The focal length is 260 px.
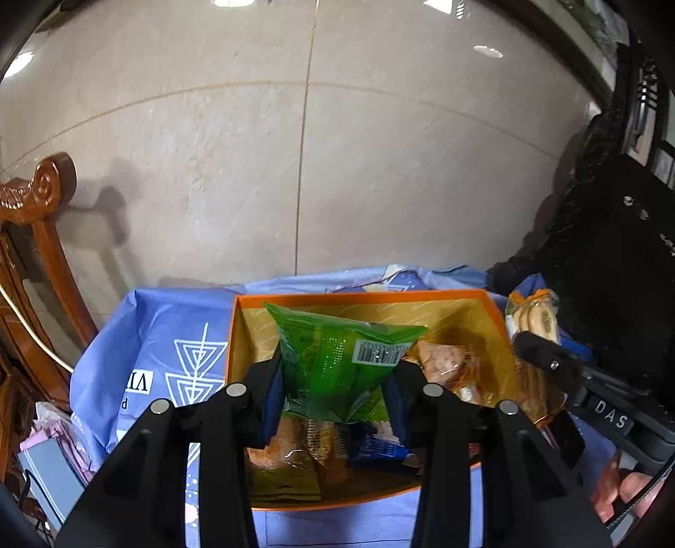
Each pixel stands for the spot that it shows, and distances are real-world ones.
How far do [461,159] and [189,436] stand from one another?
1.417 ft

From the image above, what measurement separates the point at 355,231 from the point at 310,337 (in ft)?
1.089

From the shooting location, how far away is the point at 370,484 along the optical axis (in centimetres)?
21.1

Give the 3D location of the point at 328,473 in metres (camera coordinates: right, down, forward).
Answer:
(-0.005, 0.199, 0.211)

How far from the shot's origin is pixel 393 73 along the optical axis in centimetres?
24.1

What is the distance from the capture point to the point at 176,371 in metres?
0.303

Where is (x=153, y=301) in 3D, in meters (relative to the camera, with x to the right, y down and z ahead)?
(-0.278, 0.036, 0.330)

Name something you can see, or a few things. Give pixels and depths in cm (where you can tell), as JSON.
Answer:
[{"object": "orange box", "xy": [359, 298], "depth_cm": 30.4}, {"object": "carved wooden chair", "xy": [38, 219]}, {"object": "green snack packet", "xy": [338, 363], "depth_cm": 8.7}]

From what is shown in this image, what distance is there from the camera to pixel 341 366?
8.7 cm

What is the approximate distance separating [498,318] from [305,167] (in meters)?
0.329

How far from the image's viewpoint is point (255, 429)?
63 mm

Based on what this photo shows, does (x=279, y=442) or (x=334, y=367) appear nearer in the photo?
(x=334, y=367)

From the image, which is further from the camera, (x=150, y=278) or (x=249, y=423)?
(x=150, y=278)

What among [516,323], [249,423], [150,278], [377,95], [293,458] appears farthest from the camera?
[150,278]

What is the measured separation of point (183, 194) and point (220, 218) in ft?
0.217

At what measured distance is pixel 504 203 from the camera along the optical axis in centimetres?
40.2

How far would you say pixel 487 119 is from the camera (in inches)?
11.34

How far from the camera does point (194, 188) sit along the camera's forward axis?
30.3 centimetres
